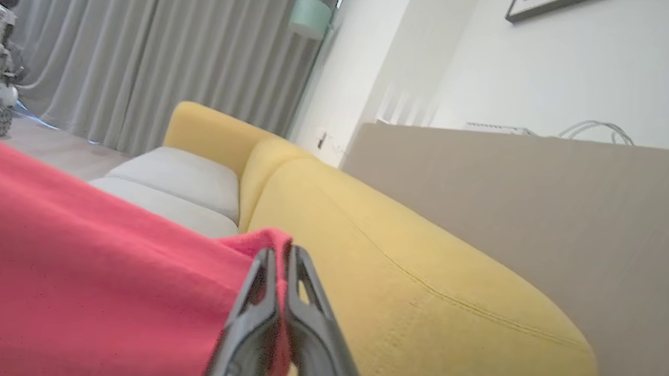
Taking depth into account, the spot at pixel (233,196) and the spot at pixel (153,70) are 7.0 feet apart.
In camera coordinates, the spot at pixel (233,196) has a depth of 5.7 feet.
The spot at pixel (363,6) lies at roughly 8.0 feet from the camera.
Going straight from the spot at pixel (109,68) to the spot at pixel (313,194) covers 10.3 feet.
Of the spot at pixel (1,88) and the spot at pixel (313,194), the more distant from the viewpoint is the spot at pixel (1,88).
